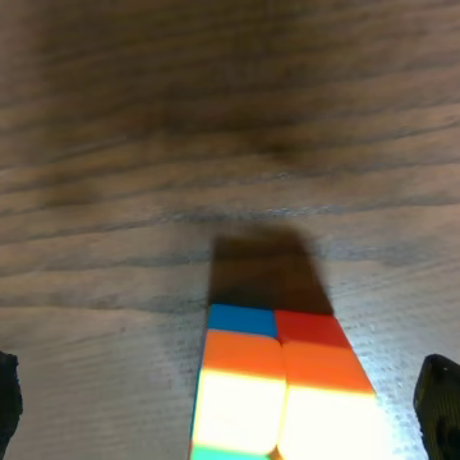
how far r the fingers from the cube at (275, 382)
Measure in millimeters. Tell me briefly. From the fingertips, the distance to the cube at (275, 382) comes to 27 mm.
